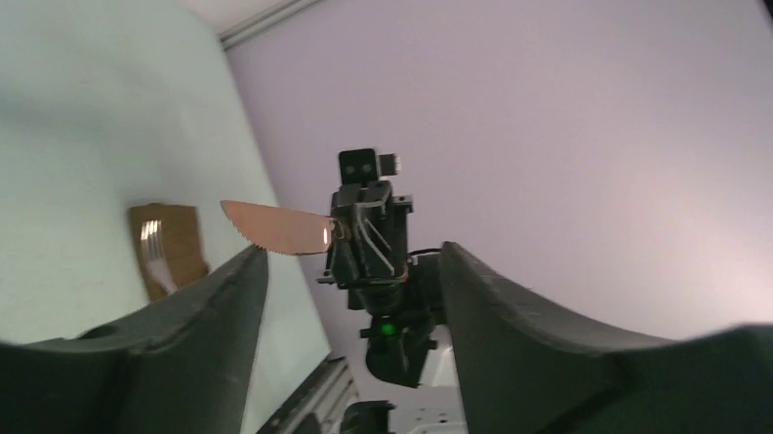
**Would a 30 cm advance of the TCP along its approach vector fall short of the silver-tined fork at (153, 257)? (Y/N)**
N

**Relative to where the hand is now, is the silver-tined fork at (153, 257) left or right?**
left

